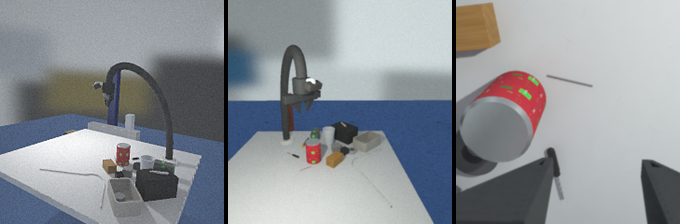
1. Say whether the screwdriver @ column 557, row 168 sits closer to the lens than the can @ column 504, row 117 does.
no
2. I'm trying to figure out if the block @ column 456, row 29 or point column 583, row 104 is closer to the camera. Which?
the block @ column 456, row 29
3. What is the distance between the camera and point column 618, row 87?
approx. 16.4 inches
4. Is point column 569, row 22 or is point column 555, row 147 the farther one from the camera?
point column 555, row 147
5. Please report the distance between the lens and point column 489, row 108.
approx. 12.6 inches
